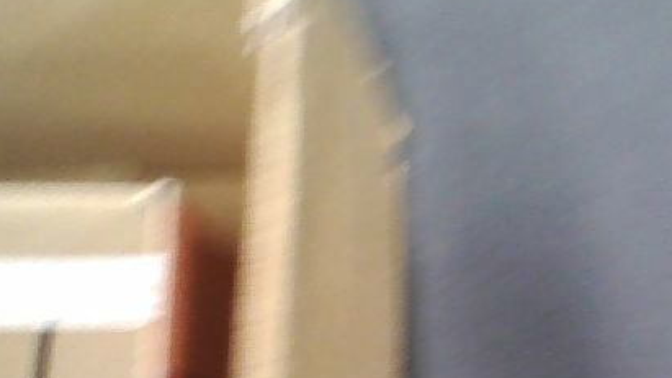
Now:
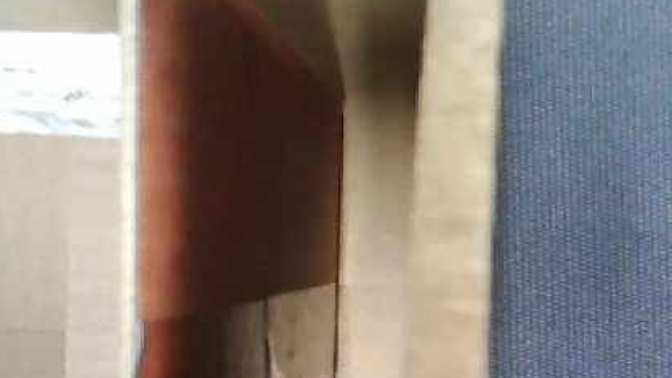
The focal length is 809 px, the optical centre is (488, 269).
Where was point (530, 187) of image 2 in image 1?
[440, 354]
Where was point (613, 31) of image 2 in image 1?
[493, 250]
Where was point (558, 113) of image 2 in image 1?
[458, 304]
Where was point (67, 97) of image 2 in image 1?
[136, 303]
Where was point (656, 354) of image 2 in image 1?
out of view
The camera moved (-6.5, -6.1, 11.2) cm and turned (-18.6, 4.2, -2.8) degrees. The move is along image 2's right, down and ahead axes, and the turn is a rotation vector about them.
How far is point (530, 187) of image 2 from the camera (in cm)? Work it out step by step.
Match in image 1: (440, 354)
Lens distortion: small
Without the rotation = (440, 354) rotated by (18.6, -4.2, 2.8) degrees = (380, 84)
Parallax in x = 380 − 530 = -150 px
Pixels from centre = 380 − 488 = -108 px
Depth = (focal length × move right − pixels from centre × move ahead) ÷ parallax = (809 × (-6.5) − (-108) × 11.2) ÷ (-150) = (-5258.5 − (-1209.6)) ÷ (-150) = -4048.9 ÷ (-150) = 27.0 cm
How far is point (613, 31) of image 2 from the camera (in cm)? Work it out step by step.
Match in image 1: (493, 250)
Lens distortion: small
Without the rotation = (493, 250) rotated by (18.6, -4.2, 2.8) degrees = (439, -26)
Parallax in x = 439 − 613 = -174 px
Pixels from centre = 439 − 488 = -49 px
Depth = (focal length × move right − pixels from centre × move ahead) ÷ parallax = (809 × (-6.5) − (-49) × 11.2) ÷ (-174) = (-5258.5 − (-548.8)) ÷ (-174) = -4709.7 ÷ (-174) = 27.1 cm
